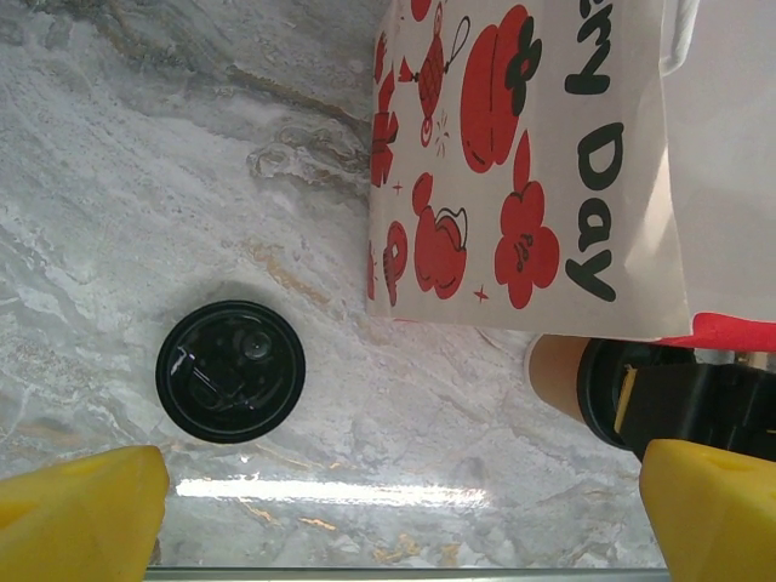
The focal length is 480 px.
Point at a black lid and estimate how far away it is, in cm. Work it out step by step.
Position in the image: (230, 364)
Edges: (157, 372), (304, 372)
Size in the image = 304 - 157 = 147 px
Real size ~ 8.9 cm
Distance = focal length * real size / size in the image = 480 * 8.9 / 147 = 29.1 cm
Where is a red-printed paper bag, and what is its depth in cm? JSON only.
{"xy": [521, 212], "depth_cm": 13.9}
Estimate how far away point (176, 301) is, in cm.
31.1
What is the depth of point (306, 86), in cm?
33.7
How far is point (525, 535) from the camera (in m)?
0.391
